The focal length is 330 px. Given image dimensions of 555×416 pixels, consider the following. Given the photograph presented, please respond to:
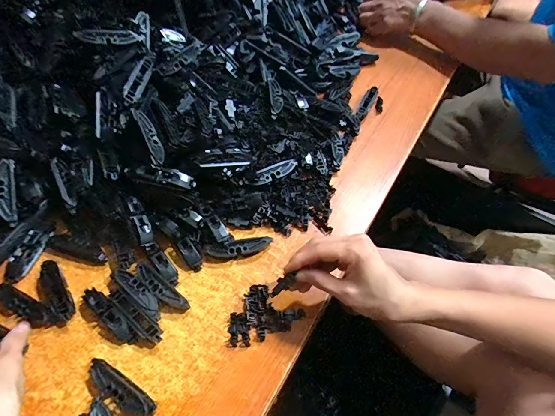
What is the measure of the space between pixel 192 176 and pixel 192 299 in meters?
0.14

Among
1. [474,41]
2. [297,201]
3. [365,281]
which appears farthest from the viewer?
[474,41]

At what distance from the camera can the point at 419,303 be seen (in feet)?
0.96

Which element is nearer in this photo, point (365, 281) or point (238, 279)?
point (365, 281)

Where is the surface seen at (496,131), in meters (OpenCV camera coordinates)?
(0.467, -0.162, 0.688)

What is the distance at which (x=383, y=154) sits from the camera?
495 millimetres

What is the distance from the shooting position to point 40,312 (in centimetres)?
35.8

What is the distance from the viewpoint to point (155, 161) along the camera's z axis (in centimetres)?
37.5

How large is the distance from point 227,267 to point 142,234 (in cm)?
10.5

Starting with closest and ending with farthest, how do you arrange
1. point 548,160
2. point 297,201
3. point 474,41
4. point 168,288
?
point 168,288, point 297,201, point 474,41, point 548,160

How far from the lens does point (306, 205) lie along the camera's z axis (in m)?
0.43

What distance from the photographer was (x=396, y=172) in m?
0.47

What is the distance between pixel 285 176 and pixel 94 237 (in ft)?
0.81

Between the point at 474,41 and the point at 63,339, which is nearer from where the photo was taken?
the point at 63,339

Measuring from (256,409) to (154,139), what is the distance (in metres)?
0.31

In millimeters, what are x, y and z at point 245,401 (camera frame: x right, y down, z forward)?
(-31, 189, 322)

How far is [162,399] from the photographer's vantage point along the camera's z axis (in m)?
0.33

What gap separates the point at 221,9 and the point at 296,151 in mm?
315

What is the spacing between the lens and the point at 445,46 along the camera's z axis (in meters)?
0.61

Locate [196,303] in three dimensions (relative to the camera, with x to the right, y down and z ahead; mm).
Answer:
(-91, 109, 376)

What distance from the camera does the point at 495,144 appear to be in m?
0.69

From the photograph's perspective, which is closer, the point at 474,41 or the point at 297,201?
the point at 297,201

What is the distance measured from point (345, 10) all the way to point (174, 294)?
0.66m
